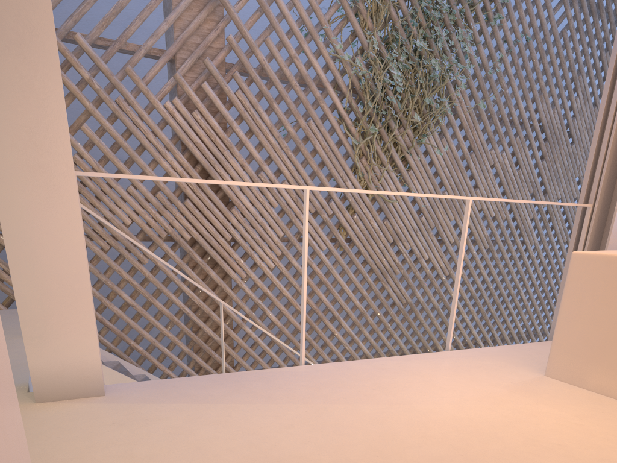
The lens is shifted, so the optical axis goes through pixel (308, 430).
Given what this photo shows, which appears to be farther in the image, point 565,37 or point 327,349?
point 327,349

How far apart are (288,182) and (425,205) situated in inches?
39.3

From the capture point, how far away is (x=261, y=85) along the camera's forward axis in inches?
95.7

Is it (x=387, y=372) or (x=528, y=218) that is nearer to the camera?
(x=387, y=372)

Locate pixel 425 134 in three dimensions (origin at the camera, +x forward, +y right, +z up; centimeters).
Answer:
(297, 70, 177)

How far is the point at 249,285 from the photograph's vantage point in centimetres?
429

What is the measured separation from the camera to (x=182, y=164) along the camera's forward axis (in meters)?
2.37

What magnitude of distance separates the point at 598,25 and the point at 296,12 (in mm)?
2138

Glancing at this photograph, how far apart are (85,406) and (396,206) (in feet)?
8.55

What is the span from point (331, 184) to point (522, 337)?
6.91 feet

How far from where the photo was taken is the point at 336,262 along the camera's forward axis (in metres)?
3.07

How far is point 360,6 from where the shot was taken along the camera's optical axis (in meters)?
2.55

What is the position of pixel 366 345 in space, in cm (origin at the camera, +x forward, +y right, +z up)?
(504, 58, 87)

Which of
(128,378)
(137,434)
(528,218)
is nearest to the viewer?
(137,434)

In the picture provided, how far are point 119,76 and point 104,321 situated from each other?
41.5 inches

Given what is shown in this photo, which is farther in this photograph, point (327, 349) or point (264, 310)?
point (327, 349)

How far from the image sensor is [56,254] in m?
1.04

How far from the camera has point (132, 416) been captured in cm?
108

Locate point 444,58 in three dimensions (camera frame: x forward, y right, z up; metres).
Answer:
(2.87, 0.79, 2.15)

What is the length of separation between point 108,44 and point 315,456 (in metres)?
2.28

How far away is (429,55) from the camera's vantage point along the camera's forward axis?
2915mm

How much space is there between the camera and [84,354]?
114cm

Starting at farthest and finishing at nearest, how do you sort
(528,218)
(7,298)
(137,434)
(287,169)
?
(528,218) → (287,169) → (7,298) → (137,434)
